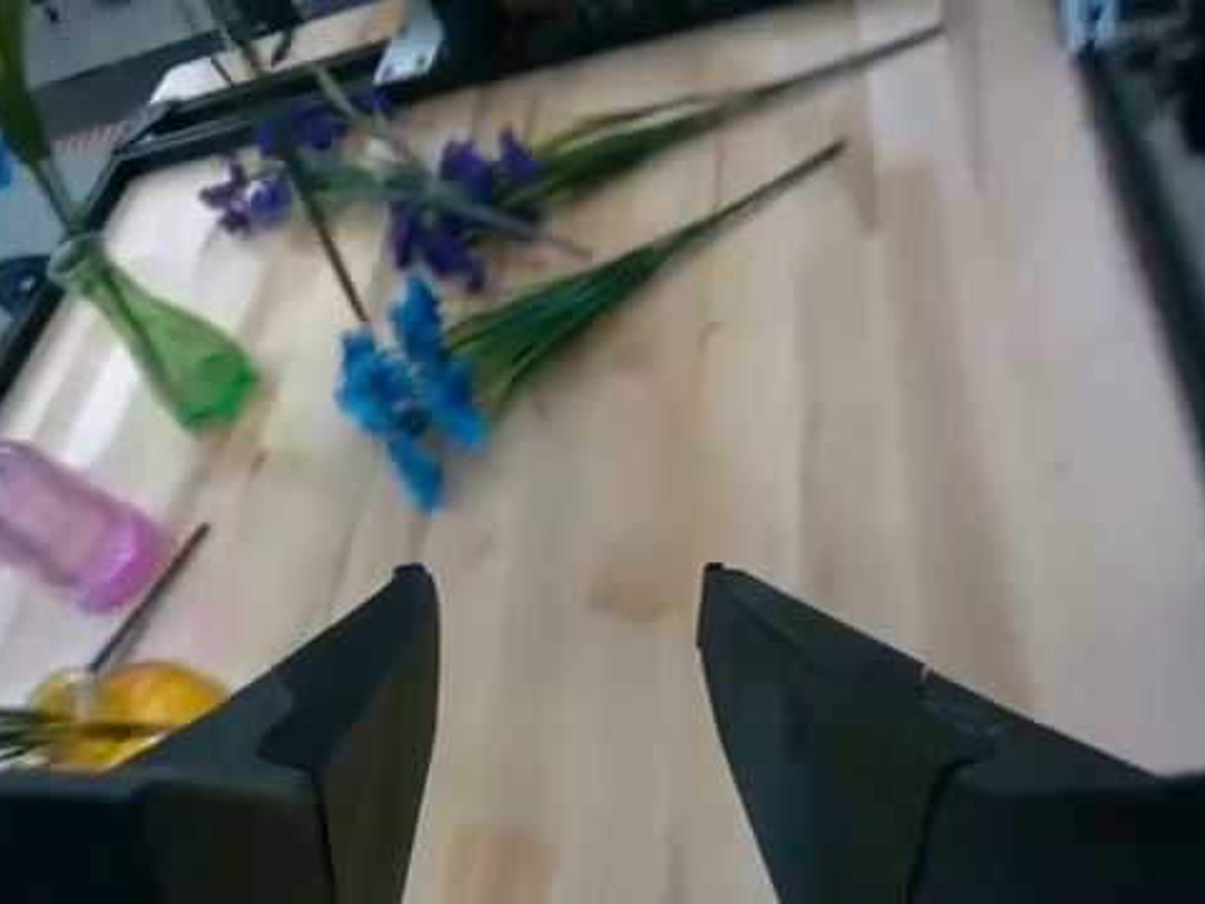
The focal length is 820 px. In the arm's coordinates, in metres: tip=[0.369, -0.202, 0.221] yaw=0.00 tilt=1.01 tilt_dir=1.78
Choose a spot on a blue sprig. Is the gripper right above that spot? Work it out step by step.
Blue sprig: pixel (405, 398)
Spot straight below the gripper: (733, 873)
Error right in the picture: about -0.128 m
Error up in the picture: about 0.225 m
Picture right, in the arm's axes = (cos(yaw), sin(yaw)) = (cos(0.00), sin(0.00)) = (1.000, 0.000)
Picture up, in the arm's axes = (-sin(yaw), cos(yaw)) = (0.000, 1.000)
Move = error right * picture right + error up * picture up = -0.128 * (1.000, 0.000) + 0.225 * (0.000, 1.000) = (-0.128, 0.225) m
New position = tip + move = (0.369, -0.202) + (-0.128, 0.225) = (0.241, 0.023) m
Length of the move = sqrt((-0.128)^2 + 0.225^2) = 0.259 m
Lined up (within 0.02 m)? 0.259 >= 0.02, so no
